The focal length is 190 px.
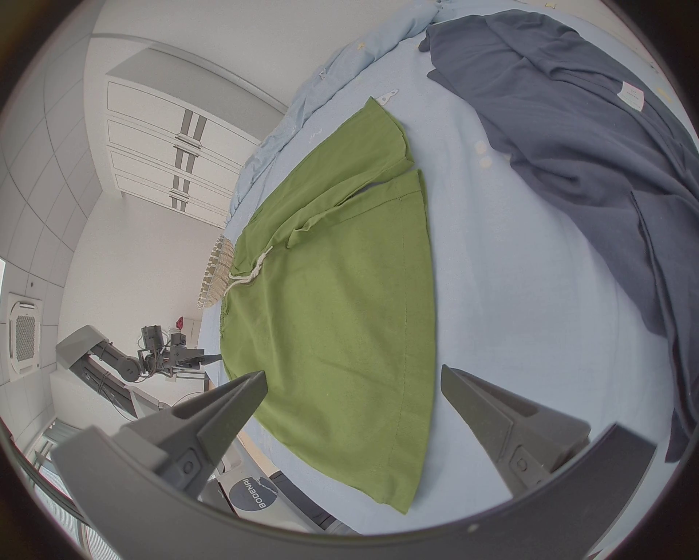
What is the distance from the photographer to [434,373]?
103 millimetres

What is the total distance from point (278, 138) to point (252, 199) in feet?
0.901

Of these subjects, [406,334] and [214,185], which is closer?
[406,334]

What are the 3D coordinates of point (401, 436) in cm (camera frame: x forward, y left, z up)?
(10.0, -3.5, -10.2)

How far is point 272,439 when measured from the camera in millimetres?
205

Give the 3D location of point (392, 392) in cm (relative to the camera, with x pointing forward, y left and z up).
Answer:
(11.6, -3.0, -7.6)

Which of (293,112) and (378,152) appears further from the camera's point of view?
(293,112)

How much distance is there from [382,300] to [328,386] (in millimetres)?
90

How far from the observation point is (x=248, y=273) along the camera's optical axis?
0.365 meters

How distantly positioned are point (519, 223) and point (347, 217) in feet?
0.525

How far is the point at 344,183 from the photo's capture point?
19.0 centimetres

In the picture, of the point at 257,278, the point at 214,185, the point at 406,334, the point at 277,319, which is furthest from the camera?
the point at 214,185

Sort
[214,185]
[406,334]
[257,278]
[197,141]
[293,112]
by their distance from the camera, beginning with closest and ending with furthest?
[406,334]
[257,278]
[293,112]
[197,141]
[214,185]

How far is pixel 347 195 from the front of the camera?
187mm

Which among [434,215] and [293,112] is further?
[293,112]

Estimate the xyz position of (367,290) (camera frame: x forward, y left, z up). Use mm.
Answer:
(158, -16, -8)

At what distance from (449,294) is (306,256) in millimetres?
180

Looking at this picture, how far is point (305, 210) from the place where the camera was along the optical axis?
227 mm

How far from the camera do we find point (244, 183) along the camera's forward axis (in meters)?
0.886

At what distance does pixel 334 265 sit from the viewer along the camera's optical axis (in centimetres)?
19.8

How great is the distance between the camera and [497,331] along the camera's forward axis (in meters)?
0.089

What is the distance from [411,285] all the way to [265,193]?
60.6 cm

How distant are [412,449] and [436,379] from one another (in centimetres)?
4.9
